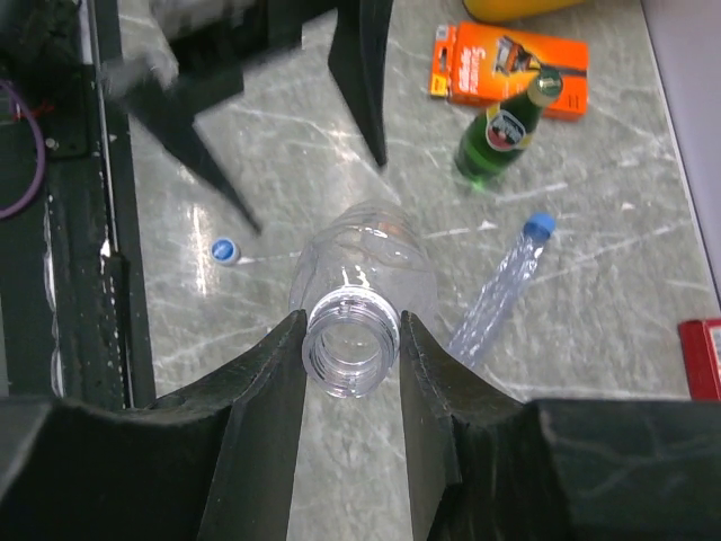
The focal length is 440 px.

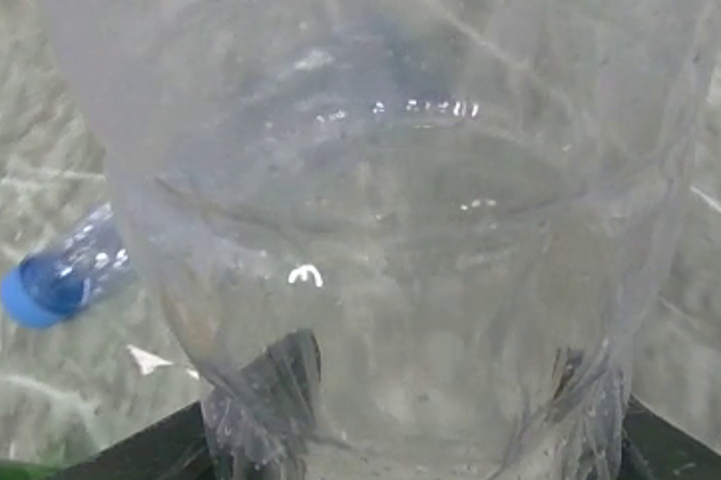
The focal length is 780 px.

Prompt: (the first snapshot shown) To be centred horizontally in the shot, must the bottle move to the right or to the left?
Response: Left

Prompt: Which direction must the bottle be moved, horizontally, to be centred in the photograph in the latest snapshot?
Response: Right

